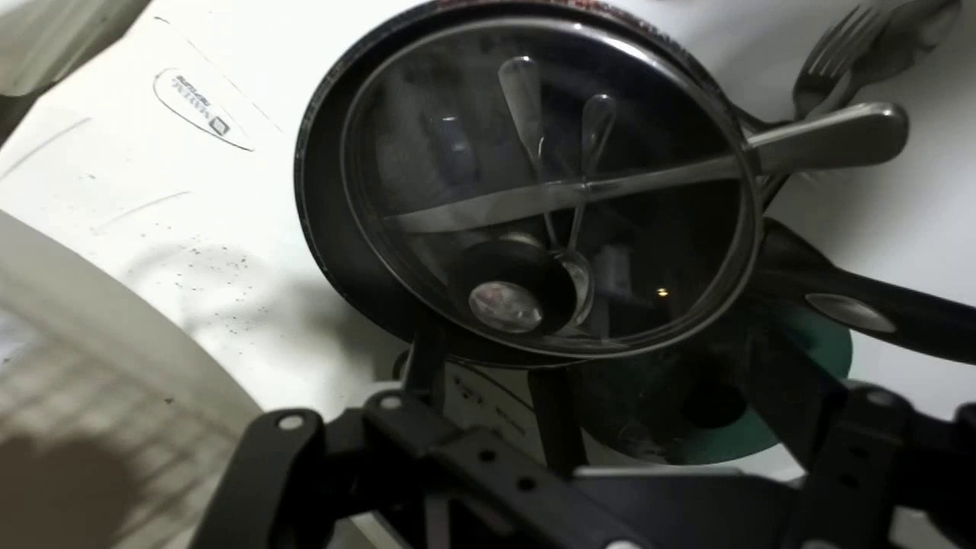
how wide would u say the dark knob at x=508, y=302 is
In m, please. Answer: 0.049 m wide.
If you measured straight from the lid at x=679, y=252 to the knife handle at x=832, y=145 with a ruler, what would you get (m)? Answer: I'd say 0.075 m.
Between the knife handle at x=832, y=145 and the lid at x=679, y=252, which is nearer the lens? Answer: That would be the knife handle.
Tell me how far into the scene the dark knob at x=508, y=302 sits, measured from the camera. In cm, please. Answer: It's 21.8 cm away.
